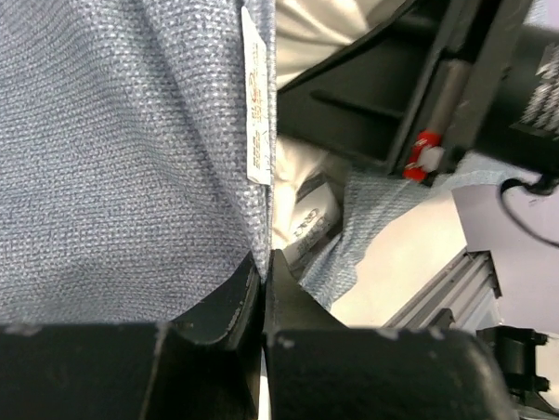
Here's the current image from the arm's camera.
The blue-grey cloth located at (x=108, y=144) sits 5.9 inches from the camera.
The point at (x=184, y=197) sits 5.6 inches from the camera.
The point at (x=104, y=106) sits 5.7 inches from the camera.
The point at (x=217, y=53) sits 4.5 inches from the camera.
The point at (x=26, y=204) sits 6.2 inches from the camera.
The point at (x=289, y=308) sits 3.4 inches from the camera.
